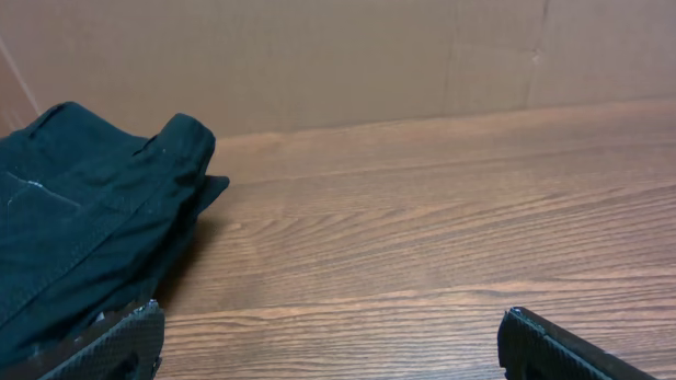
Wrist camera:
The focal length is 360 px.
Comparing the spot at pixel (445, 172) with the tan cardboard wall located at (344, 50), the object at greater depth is the tan cardboard wall located at (344, 50).
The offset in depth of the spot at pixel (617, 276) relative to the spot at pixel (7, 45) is -20.6 cm.
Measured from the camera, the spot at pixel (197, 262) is 35.4 cm away.
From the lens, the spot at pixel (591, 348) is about 6.8 cm away.
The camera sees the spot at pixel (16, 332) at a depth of 18.5 cm.
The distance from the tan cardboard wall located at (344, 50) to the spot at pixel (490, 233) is 35.8 cm.
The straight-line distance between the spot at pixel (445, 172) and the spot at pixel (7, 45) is 65.4 cm.
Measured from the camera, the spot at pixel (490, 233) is 36.3 cm away.
